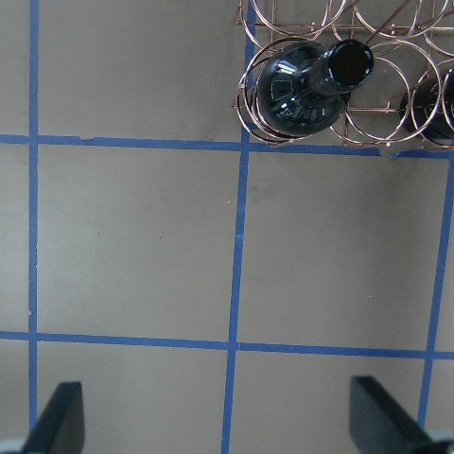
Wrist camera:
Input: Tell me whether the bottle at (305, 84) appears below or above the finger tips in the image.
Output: above
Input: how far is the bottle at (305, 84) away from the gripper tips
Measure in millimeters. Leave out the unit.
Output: 218
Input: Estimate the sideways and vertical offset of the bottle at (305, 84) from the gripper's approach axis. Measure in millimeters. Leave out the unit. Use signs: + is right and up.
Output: (72, 142)
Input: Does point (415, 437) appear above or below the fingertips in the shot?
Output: below
